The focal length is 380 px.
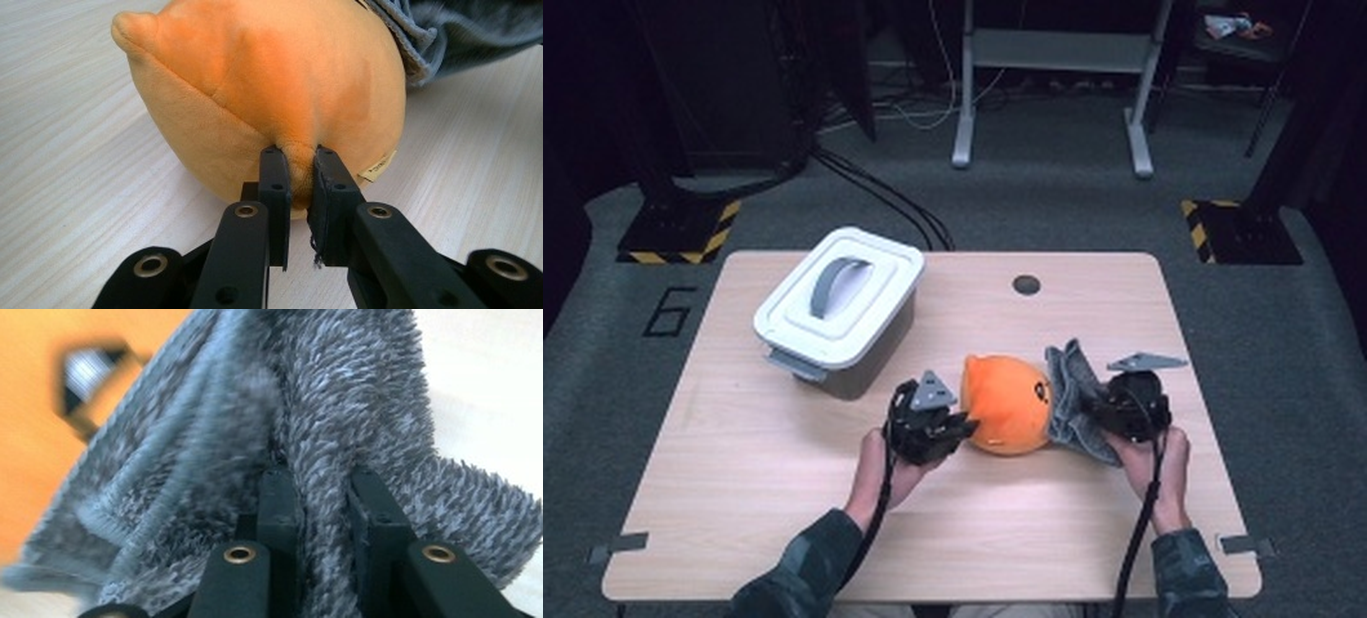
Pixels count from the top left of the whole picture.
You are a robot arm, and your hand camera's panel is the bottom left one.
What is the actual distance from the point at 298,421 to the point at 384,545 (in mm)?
50

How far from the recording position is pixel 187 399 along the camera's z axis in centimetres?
10.7

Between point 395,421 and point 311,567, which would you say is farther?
point 395,421

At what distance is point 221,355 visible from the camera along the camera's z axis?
0.109 meters

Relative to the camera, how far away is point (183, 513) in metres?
0.111

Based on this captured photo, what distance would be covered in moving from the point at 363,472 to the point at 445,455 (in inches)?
3.88

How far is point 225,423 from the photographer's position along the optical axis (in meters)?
0.109

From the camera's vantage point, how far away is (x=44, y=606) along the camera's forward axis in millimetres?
166

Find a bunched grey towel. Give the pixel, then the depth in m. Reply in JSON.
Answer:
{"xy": [324, 371], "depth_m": 0.119}

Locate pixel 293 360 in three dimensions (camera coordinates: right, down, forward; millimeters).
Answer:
(7, -33, 123)

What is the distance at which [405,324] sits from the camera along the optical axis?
138 mm

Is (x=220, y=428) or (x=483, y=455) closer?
(x=220, y=428)

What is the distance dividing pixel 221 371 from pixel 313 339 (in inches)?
1.42

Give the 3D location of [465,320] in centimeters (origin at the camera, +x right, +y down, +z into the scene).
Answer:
(11.7, -8.6, 22.6)

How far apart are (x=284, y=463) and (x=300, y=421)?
1.3cm

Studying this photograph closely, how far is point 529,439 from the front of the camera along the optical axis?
183 millimetres

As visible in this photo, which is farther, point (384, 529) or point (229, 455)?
point (229, 455)

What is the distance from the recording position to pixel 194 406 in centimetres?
10.7
